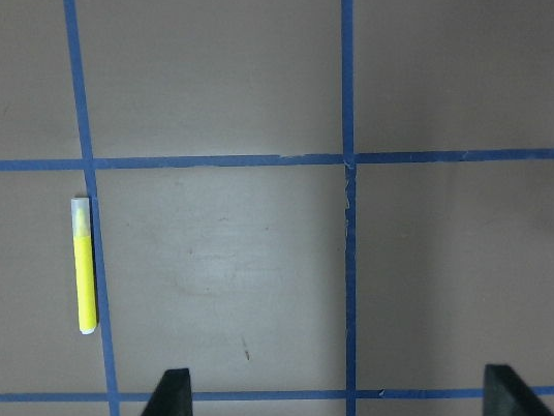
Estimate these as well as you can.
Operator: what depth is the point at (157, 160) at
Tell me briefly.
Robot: About 445mm.
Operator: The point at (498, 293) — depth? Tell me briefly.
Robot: Close to 453mm.
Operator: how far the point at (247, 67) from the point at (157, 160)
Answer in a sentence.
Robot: The distance is about 118mm.
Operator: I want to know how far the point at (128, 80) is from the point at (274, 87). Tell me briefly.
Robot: Roughly 130mm.
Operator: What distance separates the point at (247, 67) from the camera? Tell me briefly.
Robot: Around 424mm.
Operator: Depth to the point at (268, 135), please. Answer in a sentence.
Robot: The point at (268, 135) sits about 435mm away.
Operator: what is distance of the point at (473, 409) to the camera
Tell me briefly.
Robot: About 479mm from the camera.
